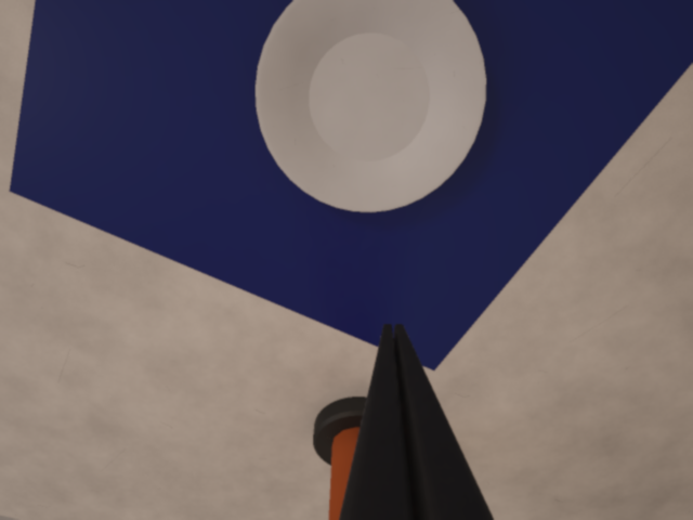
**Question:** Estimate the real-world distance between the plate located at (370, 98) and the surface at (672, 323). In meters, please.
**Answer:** 0.321 m.

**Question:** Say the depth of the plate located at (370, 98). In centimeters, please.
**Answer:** 27.0 cm.

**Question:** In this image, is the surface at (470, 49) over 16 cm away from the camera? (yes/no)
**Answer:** Yes.

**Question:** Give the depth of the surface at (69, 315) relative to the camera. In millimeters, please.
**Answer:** 362 mm.

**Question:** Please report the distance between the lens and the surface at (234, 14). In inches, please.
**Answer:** 9.9 in.

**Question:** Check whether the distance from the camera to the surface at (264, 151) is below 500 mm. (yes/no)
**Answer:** Yes.

